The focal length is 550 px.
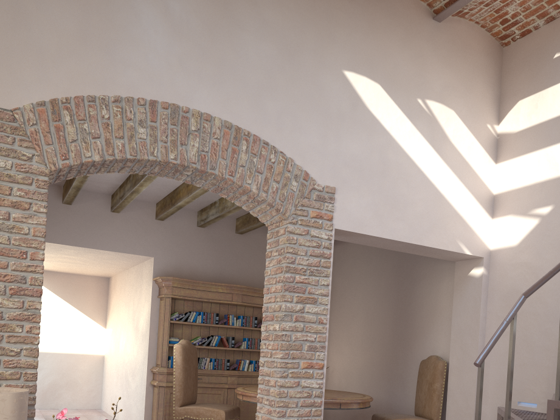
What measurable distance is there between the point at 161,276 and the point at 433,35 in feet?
13.0

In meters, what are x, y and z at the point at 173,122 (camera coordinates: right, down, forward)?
(-0.76, -0.60, 4.27)

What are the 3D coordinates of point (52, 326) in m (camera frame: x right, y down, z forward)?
(-3.71, 1.86, 8.91)

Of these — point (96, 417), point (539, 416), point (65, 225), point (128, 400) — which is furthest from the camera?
point (96, 417)

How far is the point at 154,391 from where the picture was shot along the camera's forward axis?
6.50m

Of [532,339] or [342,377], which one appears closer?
[532,339]

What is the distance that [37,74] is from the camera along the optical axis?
3.92 meters

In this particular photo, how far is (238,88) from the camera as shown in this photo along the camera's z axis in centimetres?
459

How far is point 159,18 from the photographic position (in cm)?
440

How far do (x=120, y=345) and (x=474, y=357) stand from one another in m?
5.20

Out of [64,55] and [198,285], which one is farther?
[198,285]

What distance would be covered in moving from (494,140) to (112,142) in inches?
149

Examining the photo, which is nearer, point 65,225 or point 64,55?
point 64,55

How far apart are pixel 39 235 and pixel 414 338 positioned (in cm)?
429

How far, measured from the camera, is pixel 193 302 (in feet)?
23.0

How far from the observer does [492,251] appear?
559cm

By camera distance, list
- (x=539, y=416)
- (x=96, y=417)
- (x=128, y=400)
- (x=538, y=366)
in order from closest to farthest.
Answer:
(x=539, y=416), (x=538, y=366), (x=128, y=400), (x=96, y=417)

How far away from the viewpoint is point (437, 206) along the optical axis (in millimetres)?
5367

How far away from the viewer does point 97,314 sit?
9.27 meters

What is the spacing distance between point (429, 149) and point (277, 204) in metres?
1.75

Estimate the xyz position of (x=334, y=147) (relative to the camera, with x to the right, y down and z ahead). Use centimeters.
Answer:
(46, -51, 492)

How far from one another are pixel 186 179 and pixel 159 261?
268 cm

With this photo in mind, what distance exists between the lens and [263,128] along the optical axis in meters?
4.63
